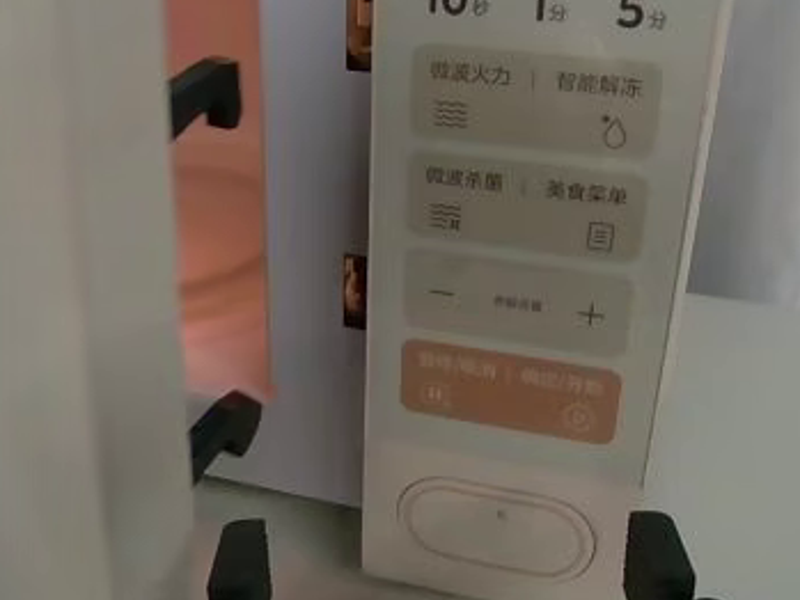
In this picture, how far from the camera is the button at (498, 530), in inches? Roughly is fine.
It's roughly 10in from the lens.
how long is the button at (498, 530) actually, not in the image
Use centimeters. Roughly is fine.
Roughly 6cm at its longest.
